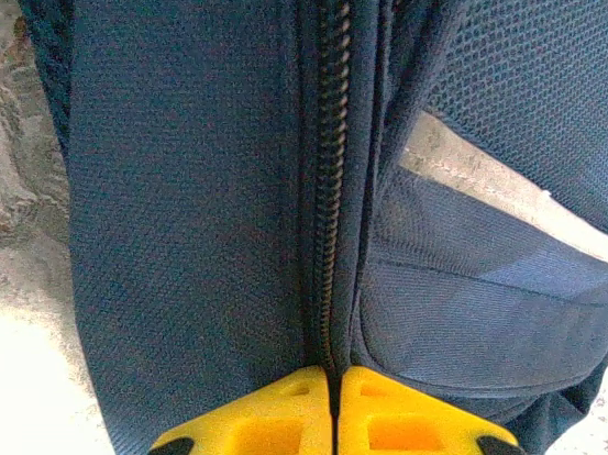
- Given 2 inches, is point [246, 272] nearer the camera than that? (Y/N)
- N
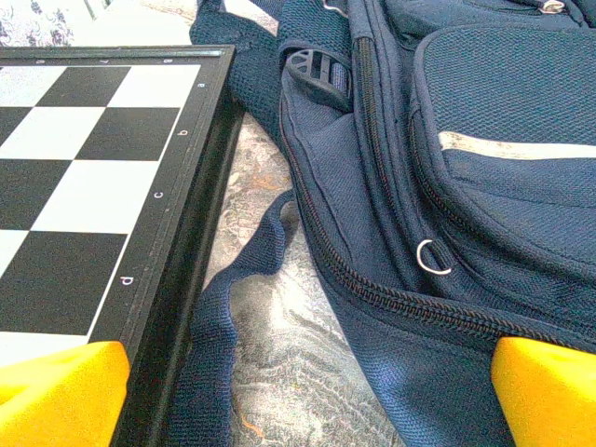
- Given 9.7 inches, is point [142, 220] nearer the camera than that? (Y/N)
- Y
